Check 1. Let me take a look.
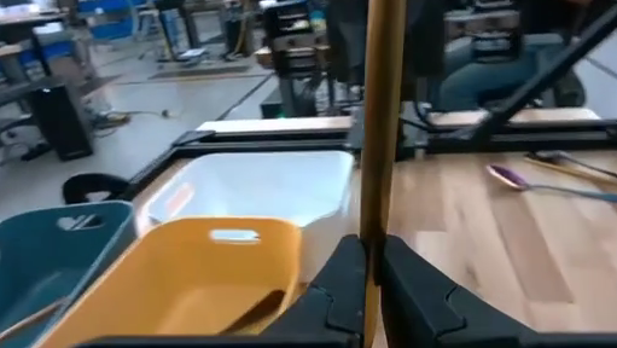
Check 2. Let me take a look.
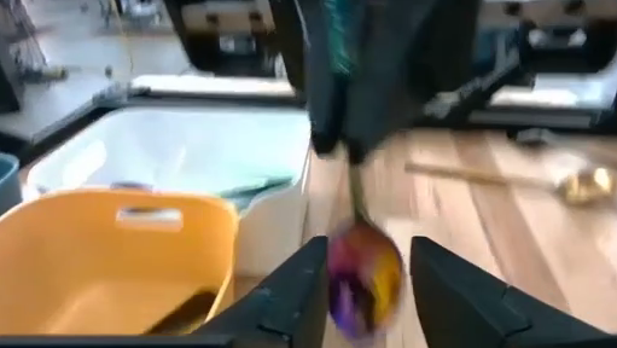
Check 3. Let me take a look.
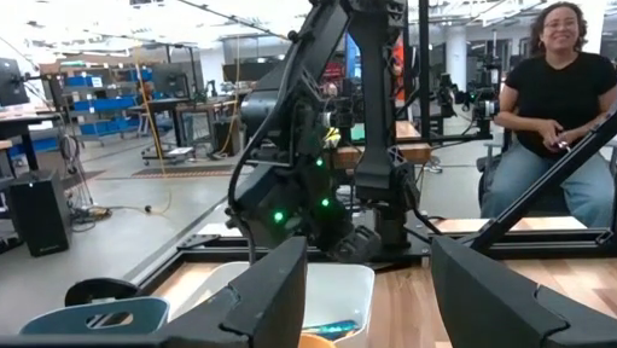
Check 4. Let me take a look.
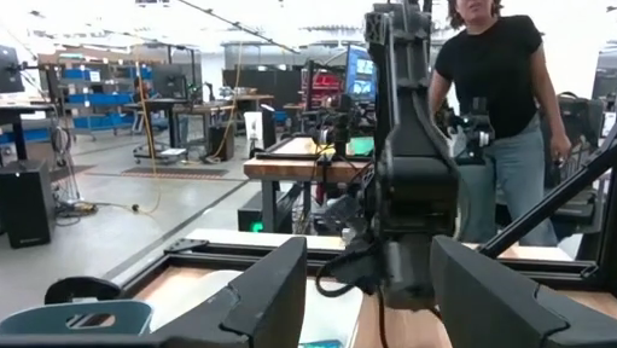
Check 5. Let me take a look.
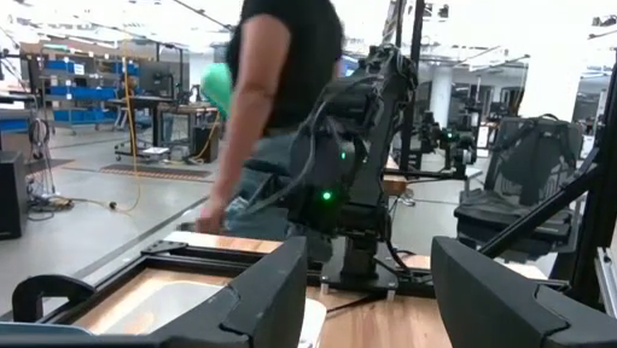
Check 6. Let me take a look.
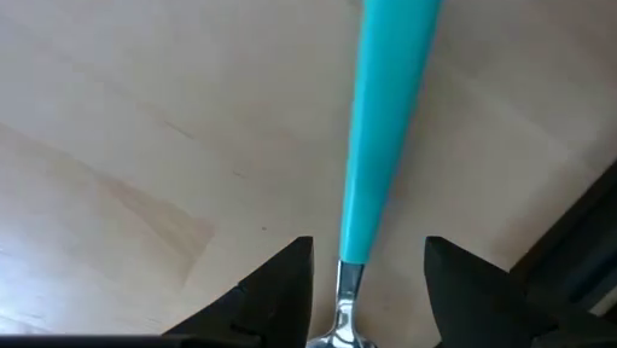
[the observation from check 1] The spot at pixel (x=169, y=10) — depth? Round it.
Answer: Close to 5.3 m.
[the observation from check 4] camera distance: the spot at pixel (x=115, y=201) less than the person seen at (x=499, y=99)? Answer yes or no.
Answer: no
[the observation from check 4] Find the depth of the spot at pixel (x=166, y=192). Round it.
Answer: Its depth is about 4.3 m.
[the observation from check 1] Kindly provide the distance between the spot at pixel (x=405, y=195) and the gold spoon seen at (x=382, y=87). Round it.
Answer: They're about 0.4 m apart.
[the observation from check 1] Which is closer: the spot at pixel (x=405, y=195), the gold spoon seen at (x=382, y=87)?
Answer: The gold spoon seen at (x=382, y=87) is nearer the lens.
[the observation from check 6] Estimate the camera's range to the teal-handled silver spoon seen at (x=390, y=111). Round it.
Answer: Roughly 0.1 m.
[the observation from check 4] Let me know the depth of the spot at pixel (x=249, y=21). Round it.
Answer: That's 5.1 m.
